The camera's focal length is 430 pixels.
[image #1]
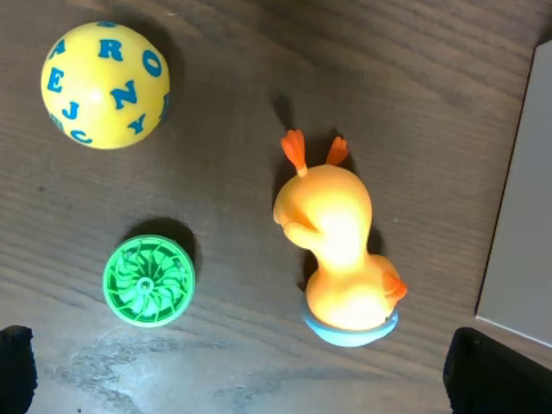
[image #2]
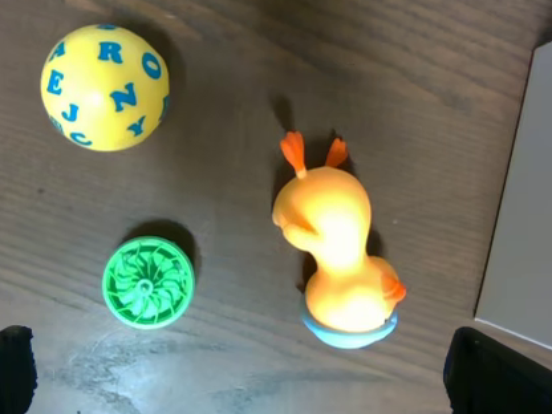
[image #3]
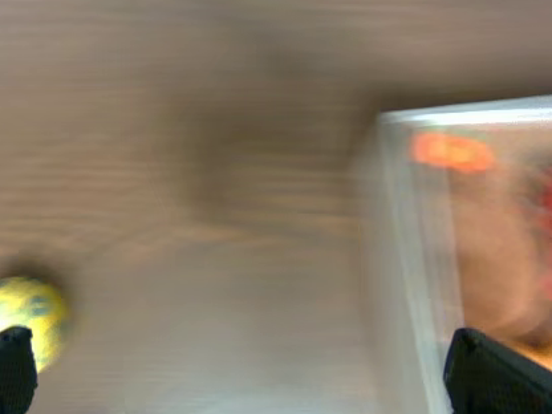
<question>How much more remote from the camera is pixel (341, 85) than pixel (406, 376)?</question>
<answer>Pixel (341, 85) is farther by 0.074 meters.</answer>
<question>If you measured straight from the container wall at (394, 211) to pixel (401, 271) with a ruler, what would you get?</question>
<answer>The distance is about 0.044 meters.</answer>
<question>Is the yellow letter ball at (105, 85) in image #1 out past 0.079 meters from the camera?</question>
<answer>Yes.</answer>
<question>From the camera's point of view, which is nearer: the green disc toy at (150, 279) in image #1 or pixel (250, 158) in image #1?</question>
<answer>The green disc toy at (150, 279) in image #1 is closer.</answer>
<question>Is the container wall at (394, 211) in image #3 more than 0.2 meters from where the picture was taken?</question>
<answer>Yes.</answer>
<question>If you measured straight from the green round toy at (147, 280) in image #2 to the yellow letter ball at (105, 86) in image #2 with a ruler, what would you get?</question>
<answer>0.106 meters</answer>
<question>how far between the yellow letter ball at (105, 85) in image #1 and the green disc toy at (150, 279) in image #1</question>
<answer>About 0.106 meters.</answer>
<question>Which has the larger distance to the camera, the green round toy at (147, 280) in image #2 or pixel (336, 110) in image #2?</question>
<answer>My answer is pixel (336, 110) in image #2.</answer>
